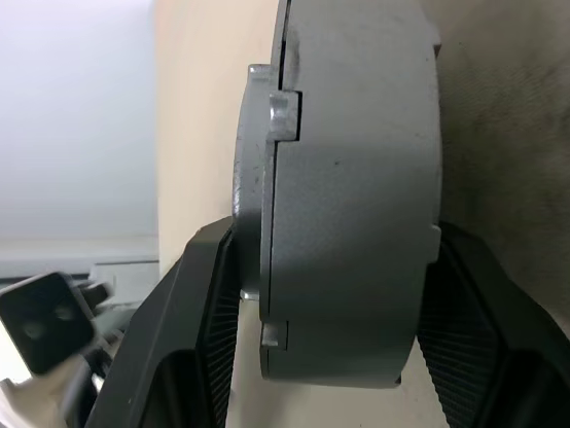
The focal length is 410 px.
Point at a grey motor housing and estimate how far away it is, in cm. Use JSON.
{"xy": [337, 166], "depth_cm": 6.6}
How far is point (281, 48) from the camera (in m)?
0.073
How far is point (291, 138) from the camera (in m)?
0.066
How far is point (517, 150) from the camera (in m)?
0.085
